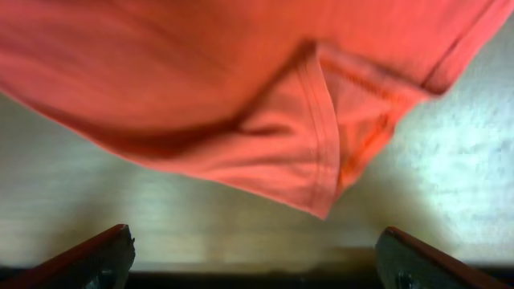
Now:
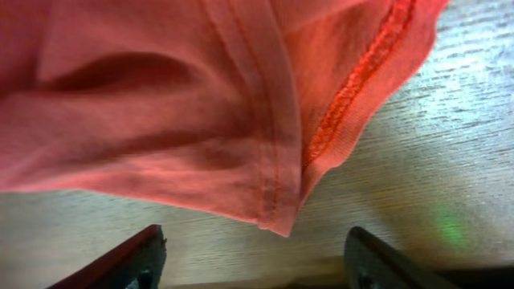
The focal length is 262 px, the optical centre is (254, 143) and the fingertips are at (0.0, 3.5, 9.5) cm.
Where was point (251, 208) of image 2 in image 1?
[306, 201]
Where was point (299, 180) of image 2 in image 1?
[334, 188]
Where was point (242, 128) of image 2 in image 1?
[312, 158]
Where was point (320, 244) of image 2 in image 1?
[337, 236]
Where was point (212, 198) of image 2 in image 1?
[285, 195]
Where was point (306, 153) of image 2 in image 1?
[339, 175]
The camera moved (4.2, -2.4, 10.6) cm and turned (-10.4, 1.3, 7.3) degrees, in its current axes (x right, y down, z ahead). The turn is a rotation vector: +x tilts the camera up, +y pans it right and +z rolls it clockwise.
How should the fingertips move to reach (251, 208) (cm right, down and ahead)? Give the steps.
Match in image 1: (306, 201)
Lens distortion: small
Without the rotation = (306, 201) rotated by (10.4, -1.3, -7.3) degrees = (303, 146)
Disparity in y = 146 - 208 = -62 px
Pixels from centre = 146 - 143 = 3 px
Depth = (focal length × move down - pixels from centre × move ahead) / disparity = (262 × (-2.4) - 3 × 10.6) / (-62) = (-628.8 - 31.8) / (-62) = -660.6 / (-62) = 10.7 cm
Right of the camera = (x - centre x) × depth / focal length = (251 - 254) × 10.7 / 262 = -0.1 cm
Down from the camera = (y - centre y) × depth / focal length = (208 - 143) × 10.7 / 262 = 2.7 cm
Offset = (right, down, depth) - fingertips = (-0.1, 2.7, 10.7) - (0.0, 3.5, 9.5) = (-0.1, -0.8, 1.2) cm
Between the fingers? maybe
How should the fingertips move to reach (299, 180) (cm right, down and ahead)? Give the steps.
Match in image 1: (334, 188)
Lens distortion: small
Without the rotation = (334, 188) rotated by (10.4, -1.3, -7.3) degrees = (329, 130)
Disparity in y = 130 - 180 = -50 px
Pixels from centre = 130 - 143 = -13 px
Depth = (focal length × move down - pixels from centre × move ahead) / disparity = (262 × (-2.4) - (-13) × 10.6) / (-50) = (-628.8 - (-137.8)) / (-50) = -491 / (-50) = 9.8 cm
Right of the camera = (x - centre x) × depth / focal length = (299 - 254) × 9.8 / 262 = 1.7 cm
Down from the camera = (y - centre y) × depth / focal length = (180 - 143) × 9.8 / 262 = 1.4 cm
Offset = (right, down, depth) - fingertips = (1.7, 1.4, 9.8) - (0.0, 3.5, 9.5) = (1.7, -2.1, 0.3) cm
Between the fingers? maybe
